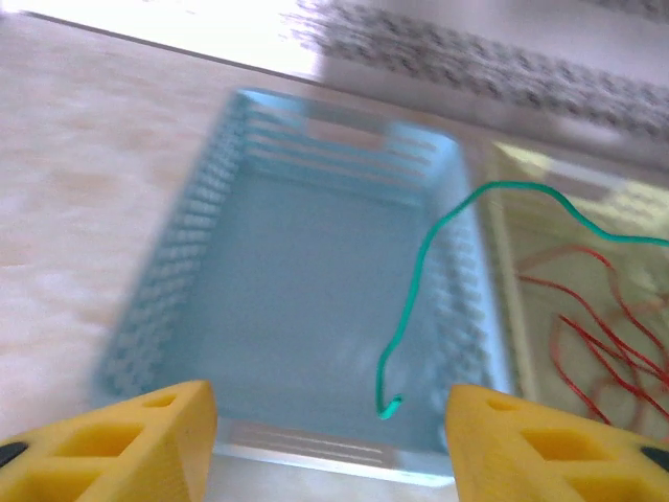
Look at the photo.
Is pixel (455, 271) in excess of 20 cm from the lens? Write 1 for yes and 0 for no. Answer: 1
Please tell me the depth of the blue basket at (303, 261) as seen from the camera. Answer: 35.1 cm
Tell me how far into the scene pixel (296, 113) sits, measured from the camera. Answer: 36.9 cm
